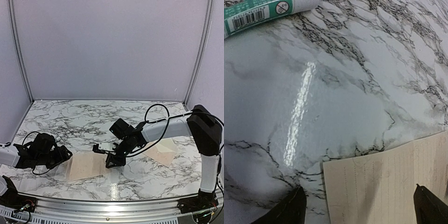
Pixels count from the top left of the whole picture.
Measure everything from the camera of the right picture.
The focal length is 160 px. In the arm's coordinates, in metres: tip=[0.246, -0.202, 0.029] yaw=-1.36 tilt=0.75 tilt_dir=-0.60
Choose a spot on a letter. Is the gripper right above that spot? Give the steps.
Letter: at (393, 182)
Going straight down, the gripper lands at: (342, 185)
Error right in the image ≈ 0.055 m
Error up in the image ≈ -0.010 m
Image right, in the arm's axes = (cos(yaw), sin(yaw)) = (cos(-1.36), sin(-1.36)) = (0.209, -0.978)
Image up, in the arm's axes = (-sin(yaw), cos(yaw)) = (0.978, 0.209)
Move = error right × image right + error up × image up = 0.055 × (0.209, -0.978) + (-0.010) × (0.978, 0.209) = (0.002, -0.056) m
New position = tip + move = (0.246, -0.202) + (0.002, -0.056) = (0.248, -0.258) m
Length of the move = √(0.002² + (-0.056)²) = 0.056 m
Lined up (within 0.02 m)? 0.056 ≥ 0.02, so no
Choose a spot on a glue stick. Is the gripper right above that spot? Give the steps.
Glue stick: at (253, 16)
Going straight down, the gripper lands at: (342, 185)
Error right in the image ≈ -0.072 m
Error up in the image ≈ 0.115 m
Image right, in the arm's axes = (cos(yaw), sin(yaw)) = (cos(-1.36), sin(-1.36)) = (0.209, -0.978)
Image up, in the arm's axes = (-sin(yaw), cos(yaw)) = (0.978, 0.209)
Move = error right × image right + error up × image up = -0.072 × (0.209, -0.978) + 0.115 × (0.978, 0.209) = (0.097, 0.094) m
New position = tip + move = (0.246, -0.202) + (0.097, 0.094) = (0.343, -0.108) m
Length of the move = √(0.097² + 0.094²) = 0.135 m
Lined up (within 0.02 m)? 0.135 ≥ 0.02, so no
